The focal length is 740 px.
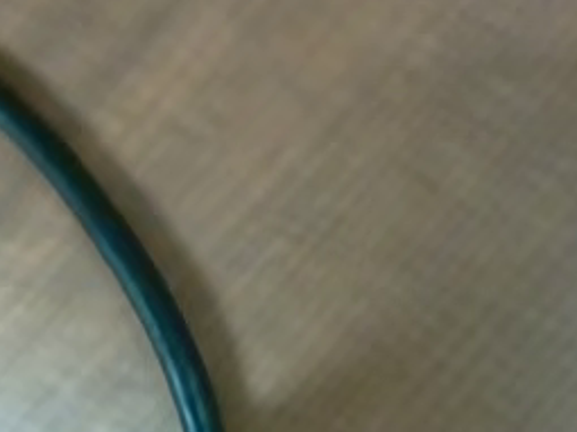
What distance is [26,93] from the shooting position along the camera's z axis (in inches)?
4.26

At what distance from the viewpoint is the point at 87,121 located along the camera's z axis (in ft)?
0.35

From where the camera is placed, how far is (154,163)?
0.10 m

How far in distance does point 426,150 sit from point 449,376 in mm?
30

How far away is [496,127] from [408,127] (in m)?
0.01

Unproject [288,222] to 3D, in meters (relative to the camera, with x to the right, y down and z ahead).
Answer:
(0.000, 0.001, 0.101)

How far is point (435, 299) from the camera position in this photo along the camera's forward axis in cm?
9.8

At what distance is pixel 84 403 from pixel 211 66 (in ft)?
0.17

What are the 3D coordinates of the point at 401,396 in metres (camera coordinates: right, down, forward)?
(0.015, 0.024, 0.098)

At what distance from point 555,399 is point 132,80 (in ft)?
0.23

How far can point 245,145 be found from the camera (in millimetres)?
103

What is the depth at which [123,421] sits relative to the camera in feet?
0.33

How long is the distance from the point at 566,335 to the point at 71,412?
0.07 metres

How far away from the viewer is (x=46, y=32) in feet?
0.36

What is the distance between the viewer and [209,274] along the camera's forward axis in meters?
0.10

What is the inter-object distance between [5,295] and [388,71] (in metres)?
0.06

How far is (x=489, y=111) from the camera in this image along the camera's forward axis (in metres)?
0.10

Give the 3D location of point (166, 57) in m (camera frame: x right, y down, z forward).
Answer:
(-0.018, -0.023, 0.106)
